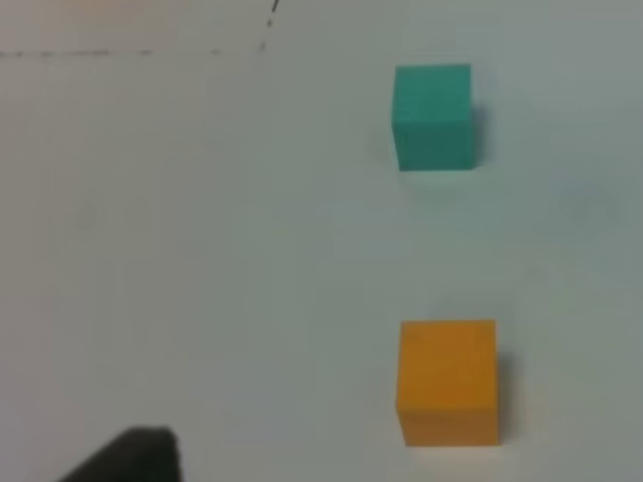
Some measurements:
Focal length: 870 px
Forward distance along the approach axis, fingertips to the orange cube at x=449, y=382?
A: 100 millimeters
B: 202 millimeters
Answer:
B: 202 millimeters
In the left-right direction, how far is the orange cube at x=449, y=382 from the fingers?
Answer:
5 millimeters to the left
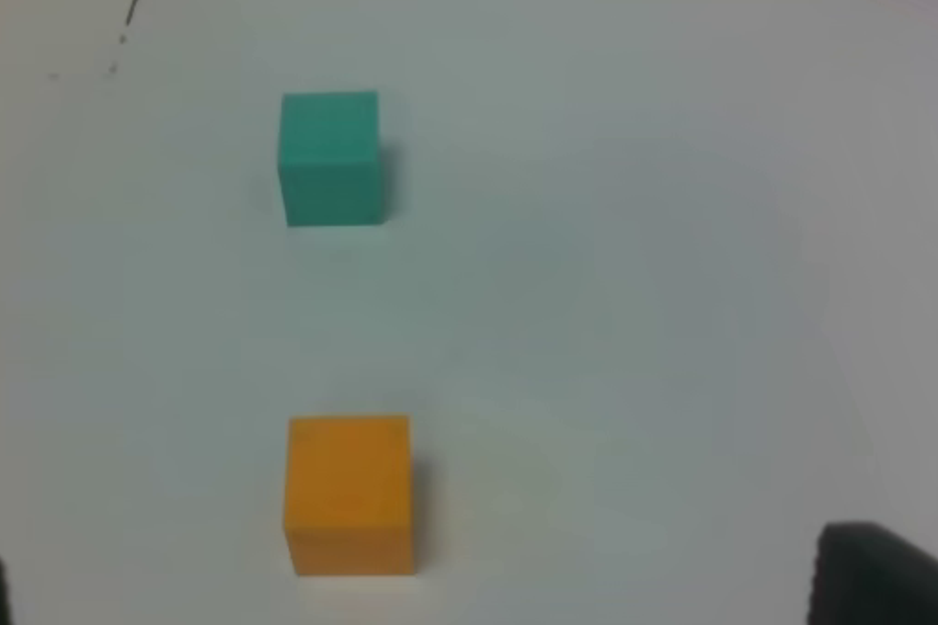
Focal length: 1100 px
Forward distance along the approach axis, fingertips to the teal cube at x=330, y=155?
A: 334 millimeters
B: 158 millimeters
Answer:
A: 334 millimeters
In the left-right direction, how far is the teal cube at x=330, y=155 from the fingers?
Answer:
13 millimeters to the left
